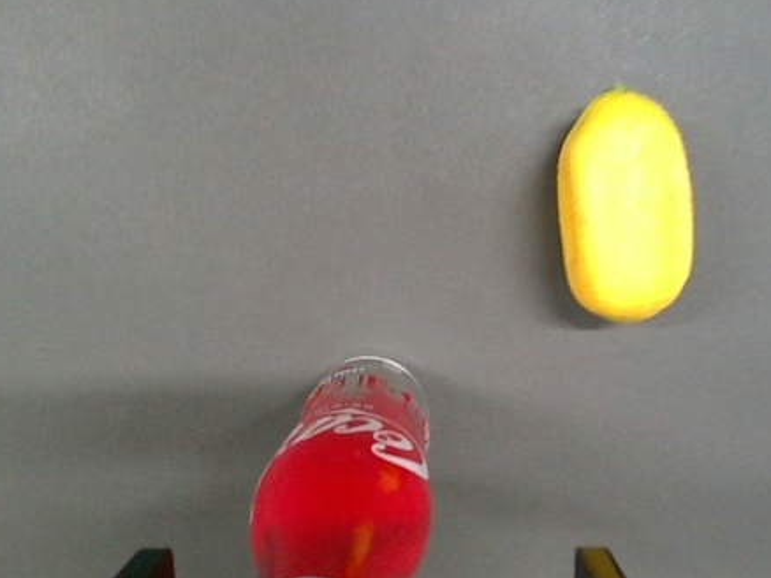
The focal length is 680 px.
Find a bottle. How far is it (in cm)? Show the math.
Pixel: (347, 515)
Edge pixels: (250, 544), (416, 570)
Span in the image = sqrt((416 - 250)**2 + (570 - 544)**2) = 168 px
Physical span ~ 4.2 cm
Depth = focal length * physical span / span in the image = 680 * 4.2 / 168 = 17.0 cm
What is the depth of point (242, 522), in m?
0.303
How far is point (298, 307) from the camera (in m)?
0.288
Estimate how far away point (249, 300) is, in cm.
28.8
